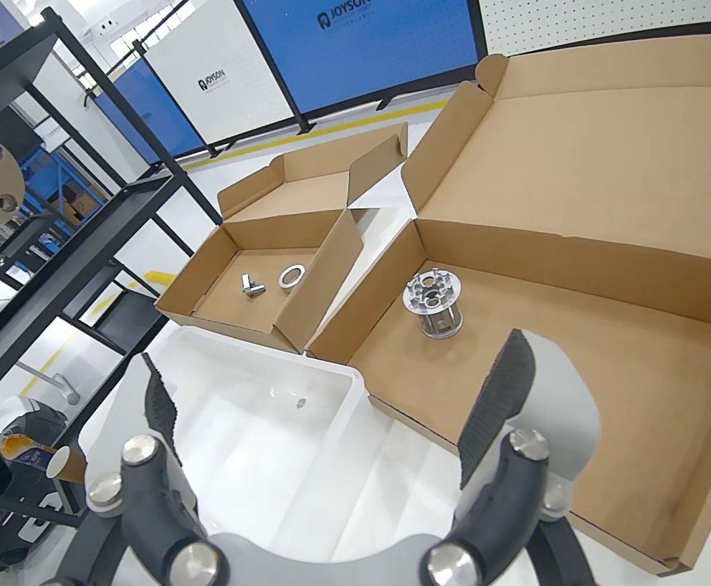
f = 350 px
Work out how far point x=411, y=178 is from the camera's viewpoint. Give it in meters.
Maybe 0.394 meters.
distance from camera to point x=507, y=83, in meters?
Estimated at 0.431 meters.
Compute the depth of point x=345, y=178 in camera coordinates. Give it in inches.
About 24.3 inches.
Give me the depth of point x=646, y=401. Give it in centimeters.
25.0 centimeters.
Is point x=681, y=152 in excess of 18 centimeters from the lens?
Yes.
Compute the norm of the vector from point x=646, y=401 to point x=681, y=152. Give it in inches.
Close to 8.3 inches.
